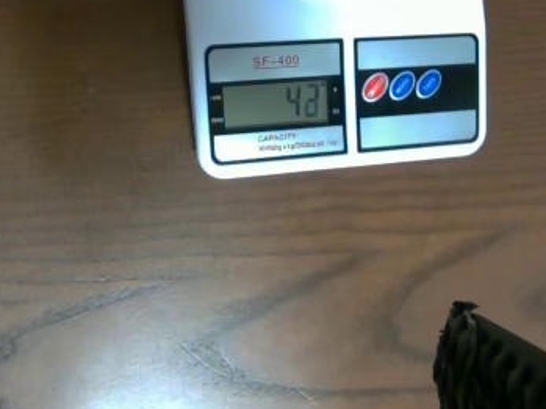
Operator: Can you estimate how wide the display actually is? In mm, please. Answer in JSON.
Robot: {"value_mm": 19}
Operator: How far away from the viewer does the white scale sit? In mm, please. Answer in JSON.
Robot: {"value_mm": 243}
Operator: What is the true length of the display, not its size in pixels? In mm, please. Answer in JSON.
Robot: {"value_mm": 51}
